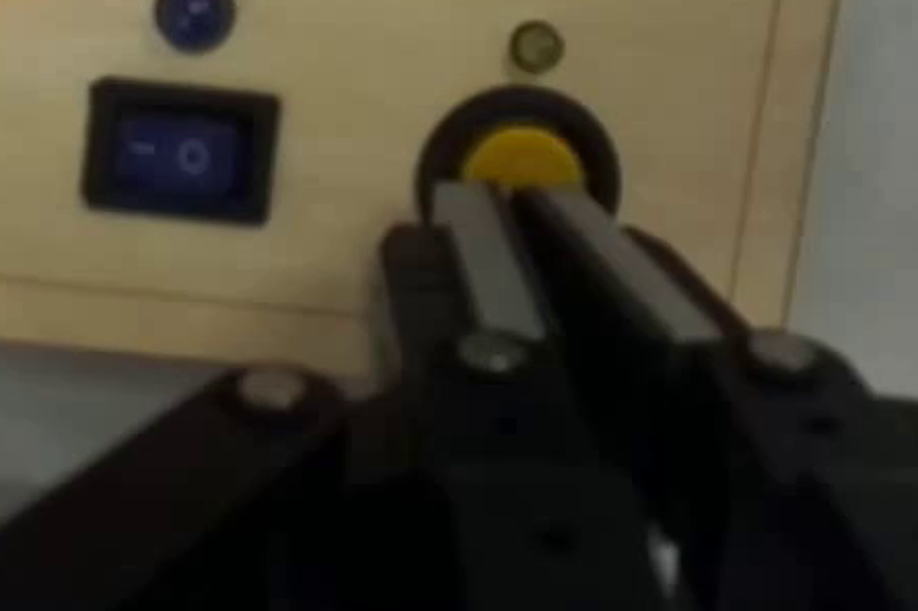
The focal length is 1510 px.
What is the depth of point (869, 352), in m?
0.199
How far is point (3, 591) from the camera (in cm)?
9.7
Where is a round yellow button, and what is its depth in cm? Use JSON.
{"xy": [521, 157], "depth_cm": 16.8}
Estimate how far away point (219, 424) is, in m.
0.116
